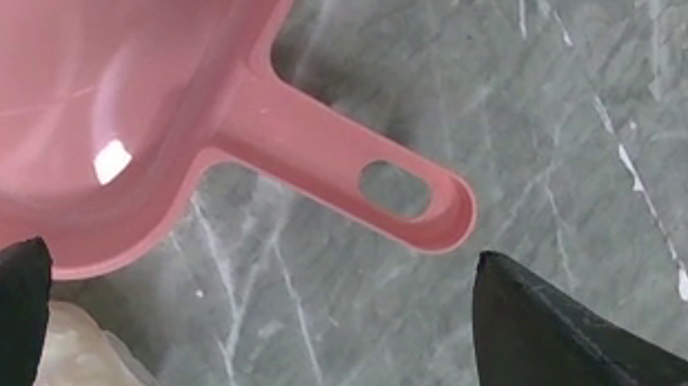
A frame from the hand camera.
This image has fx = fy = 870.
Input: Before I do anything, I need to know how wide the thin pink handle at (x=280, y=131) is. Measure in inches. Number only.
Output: 1.0
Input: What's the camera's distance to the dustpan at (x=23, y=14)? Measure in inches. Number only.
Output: 10.0
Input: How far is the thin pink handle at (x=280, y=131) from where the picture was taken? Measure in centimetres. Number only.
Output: 25.1
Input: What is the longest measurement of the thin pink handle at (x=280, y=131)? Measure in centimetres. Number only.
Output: 8.1
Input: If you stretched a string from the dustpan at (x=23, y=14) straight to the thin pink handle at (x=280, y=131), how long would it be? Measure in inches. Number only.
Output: 3.3
